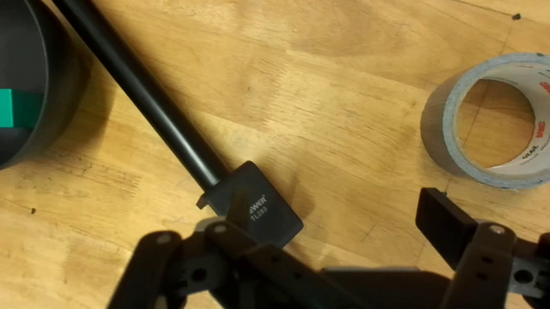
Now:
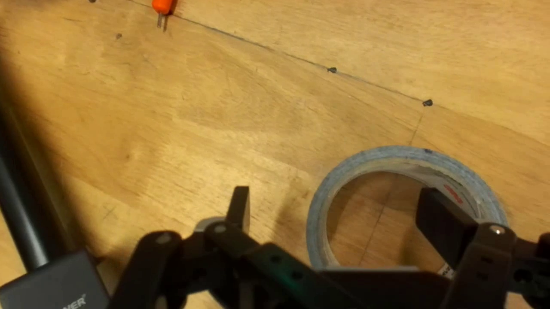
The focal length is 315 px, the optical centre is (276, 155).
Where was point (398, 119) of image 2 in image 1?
[491, 33]
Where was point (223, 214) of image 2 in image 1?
[343, 128]
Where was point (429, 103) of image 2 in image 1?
[518, 16]
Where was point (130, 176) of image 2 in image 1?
[254, 105]
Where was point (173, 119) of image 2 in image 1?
[287, 50]
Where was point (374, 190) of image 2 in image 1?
[472, 95]
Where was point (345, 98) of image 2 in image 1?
[444, 18]
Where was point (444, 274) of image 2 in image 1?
[532, 152]
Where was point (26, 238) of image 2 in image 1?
[196, 160]
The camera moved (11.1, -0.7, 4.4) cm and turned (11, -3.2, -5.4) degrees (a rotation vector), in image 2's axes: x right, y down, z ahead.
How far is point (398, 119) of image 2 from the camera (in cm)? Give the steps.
In image 1: (491, 33)
Lens distortion: small
With the camera's turn undone = (491, 33) rotated by (-11, 3.2, 5.4) degrees = (514, 116)
Disparity in x = 514 - 398 = 116 px
Pixels from centre = 514 - 276 = 238 px
Depth = (focal length · move right - pixels from centre · move ahead) / disparity = (315 · 11.1 - 238 · 4.4) / 116 = (3496.5 - 1047.2) / 116 = 2449.3 / 116 = 21.1 cm
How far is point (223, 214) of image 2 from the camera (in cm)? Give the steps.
In image 1: (343, 128)
Lens distortion: small
With the camera's turn undone = (343, 128) rotated by (-11, 3.2, 5.4) degrees = (361, 196)
Disparity in x = 361 - 223 = 138 px
Pixels from centre = 361 - 276 = 85 px
Depth = (focal length · move right - pixels from centre · move ahead) / disparity = (315 · 11.1 - 85 · 4.4) / 138 = (3496.5 - 374) / 138 = 3122.5 / 138 = 22.6 cm
